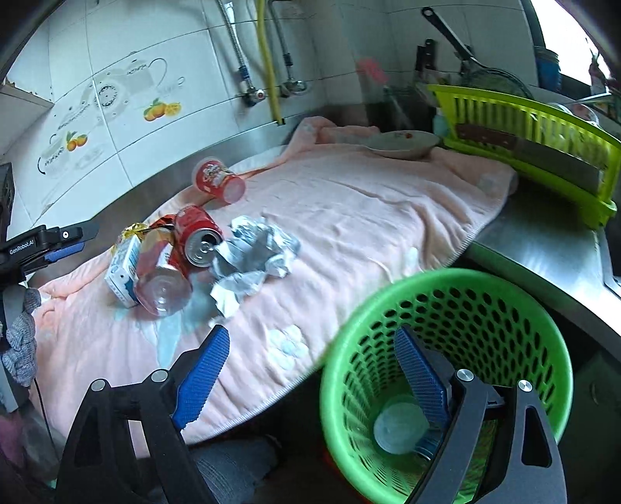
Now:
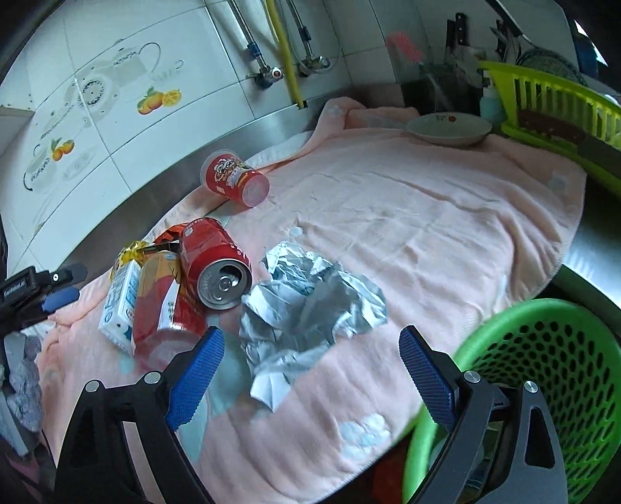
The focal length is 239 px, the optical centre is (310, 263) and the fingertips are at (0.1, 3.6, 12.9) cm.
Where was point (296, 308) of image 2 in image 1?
[247, 254]
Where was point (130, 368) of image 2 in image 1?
[123, 316]
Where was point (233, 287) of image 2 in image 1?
[210, 251]
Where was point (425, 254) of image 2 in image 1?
[346, 231]
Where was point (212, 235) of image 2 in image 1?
[198, 215]
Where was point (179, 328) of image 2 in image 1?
[171, 268]
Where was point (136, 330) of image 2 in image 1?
[139, 270]
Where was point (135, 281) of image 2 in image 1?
[136, 249]
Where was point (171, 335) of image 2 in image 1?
[165, 271]
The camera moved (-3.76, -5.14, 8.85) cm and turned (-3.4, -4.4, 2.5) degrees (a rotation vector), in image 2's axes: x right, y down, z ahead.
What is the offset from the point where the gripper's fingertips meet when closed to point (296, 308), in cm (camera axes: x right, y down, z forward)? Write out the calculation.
Match in image 1: (247, 254)
Lens distortion: small
Corrected for the turn = (247, 254) rotated by (3.4, 4.4, -2.5) degrees = (265, 242)
Parallax in y = 242 - 308 = -66 px
Pixels from centre = 242 - 263 = -21 px
Depth = (focal length * move down - pixels from centre * move ahead) / parallax = (239 * (-5.14) - (-21) * 8.85) / (-66) = (-1228.46 - (-185.85)) / (-66) = -1042.61 / (-66) = 15.8 cm
Right of the camera = (x - centre x) * depth / focal length = (296 - 310) * 15.8 / 239 = -0.9 cm
Down from the camera = (y - centre y) * depth / focal length = (308 - 263) * 15.8 / 239 = 3.0 cm
Offset = (right, down, depth) - fingertips = (-0.9, 3.0, 15.8) - (0.1, 3.6, 12.9) = (-1.0, -0.6, 2.9) cm
Would closing now pinch that exact spot? no
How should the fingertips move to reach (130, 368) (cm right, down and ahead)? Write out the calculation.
Match in image 1: (123, 316)
Lens distortion: too large to triangulate
Depth by eye ≈ 20.2 cm
Right of the camera ≈ -21.1 cm
Down from the camera ≈ 12.4 cm
Offset = (right, down, depth) - fingertips = (-21.1, 12.4, 20.2) - (0.1, 3.6, 12.9) = (-21.2, 8.8, 7.3) cm
Would closing now pinch that exact spot? no
